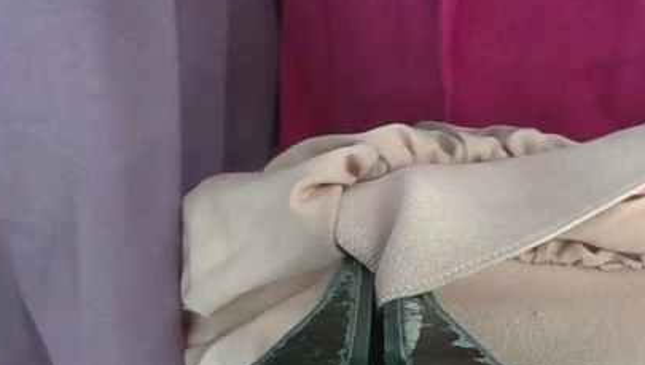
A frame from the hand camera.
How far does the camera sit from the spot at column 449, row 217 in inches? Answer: Roughly 4.9 inches from the viewpoint.
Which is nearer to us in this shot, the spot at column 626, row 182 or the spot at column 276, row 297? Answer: The spot at column 626, row 182 sits closer.
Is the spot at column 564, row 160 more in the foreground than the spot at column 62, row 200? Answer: Yes.
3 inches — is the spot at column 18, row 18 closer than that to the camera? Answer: No.
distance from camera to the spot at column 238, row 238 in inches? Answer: Around 6.2 inches.
